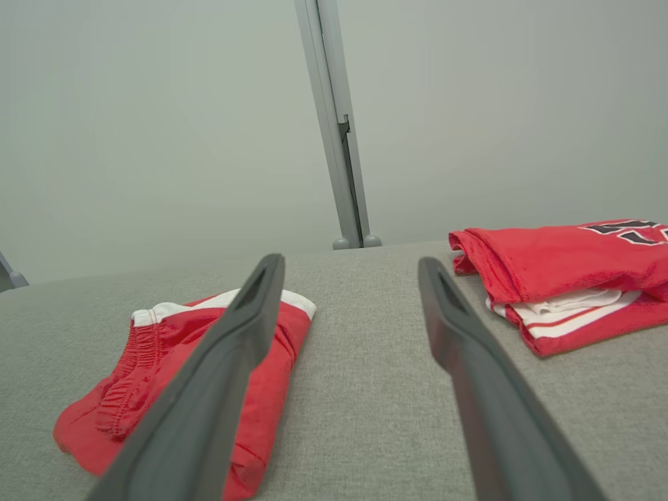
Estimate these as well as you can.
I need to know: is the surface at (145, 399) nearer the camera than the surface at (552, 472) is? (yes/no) No.
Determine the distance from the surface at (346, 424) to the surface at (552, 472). Best guess: 0.191 m.
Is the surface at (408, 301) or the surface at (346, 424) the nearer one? It looks like the surface at (346, 424) is nearer.
